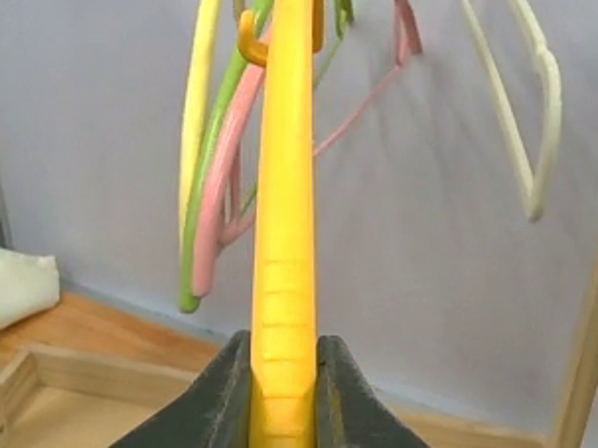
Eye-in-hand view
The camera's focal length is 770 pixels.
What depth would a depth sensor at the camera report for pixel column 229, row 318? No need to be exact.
Looks like 37 in.
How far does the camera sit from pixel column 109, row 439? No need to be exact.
Looks like 31 in.
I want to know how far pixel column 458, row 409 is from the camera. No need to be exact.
About 33 in from the camera.
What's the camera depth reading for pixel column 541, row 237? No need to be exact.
28 in from the camera.
